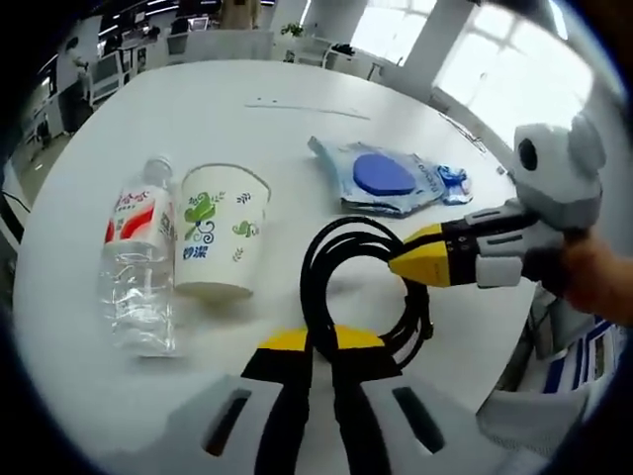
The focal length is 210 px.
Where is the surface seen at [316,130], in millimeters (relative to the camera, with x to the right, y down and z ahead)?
(-11, -180, 324)

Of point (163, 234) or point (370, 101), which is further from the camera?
point (370, 101)

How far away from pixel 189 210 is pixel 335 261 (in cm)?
10.5

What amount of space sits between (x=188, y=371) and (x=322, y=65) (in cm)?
349.4

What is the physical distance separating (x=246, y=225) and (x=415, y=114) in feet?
2.98

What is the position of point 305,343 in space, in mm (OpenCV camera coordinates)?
(-8, 50, 87)

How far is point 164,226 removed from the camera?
111mm

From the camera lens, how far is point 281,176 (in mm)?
232

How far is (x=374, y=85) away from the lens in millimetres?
848

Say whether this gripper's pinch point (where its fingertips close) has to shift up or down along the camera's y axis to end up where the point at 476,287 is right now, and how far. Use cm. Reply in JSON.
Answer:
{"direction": "down", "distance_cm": 2.3}

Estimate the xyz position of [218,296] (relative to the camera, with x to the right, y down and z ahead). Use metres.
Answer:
(-0.068, 0.040, 0.120)

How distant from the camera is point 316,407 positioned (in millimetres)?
113

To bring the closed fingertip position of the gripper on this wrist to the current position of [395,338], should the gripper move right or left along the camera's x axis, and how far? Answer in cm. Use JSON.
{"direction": "right", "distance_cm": 5.6}

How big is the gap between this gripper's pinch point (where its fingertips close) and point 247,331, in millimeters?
55

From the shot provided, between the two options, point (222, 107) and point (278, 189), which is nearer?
point (278, 189)

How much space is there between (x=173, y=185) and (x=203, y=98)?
27.5 centimetres

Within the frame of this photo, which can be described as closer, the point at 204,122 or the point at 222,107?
the point at 204,122

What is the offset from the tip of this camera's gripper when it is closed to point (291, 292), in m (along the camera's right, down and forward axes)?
(-0.022, -0.005, 0.036)

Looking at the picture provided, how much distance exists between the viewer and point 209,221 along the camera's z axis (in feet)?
0.36

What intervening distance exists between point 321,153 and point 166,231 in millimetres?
191

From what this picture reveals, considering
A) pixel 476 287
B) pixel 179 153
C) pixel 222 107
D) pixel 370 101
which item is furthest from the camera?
pixel 370 101

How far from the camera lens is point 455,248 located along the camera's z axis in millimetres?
113

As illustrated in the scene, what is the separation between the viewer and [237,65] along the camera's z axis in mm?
523

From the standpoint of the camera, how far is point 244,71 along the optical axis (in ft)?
1.57

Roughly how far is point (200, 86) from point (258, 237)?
1.631ft

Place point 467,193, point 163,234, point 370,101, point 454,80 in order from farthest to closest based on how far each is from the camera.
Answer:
point 454,80, point 370,101, point 467,193, point 163,234

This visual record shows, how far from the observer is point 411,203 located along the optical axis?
0.27 metres
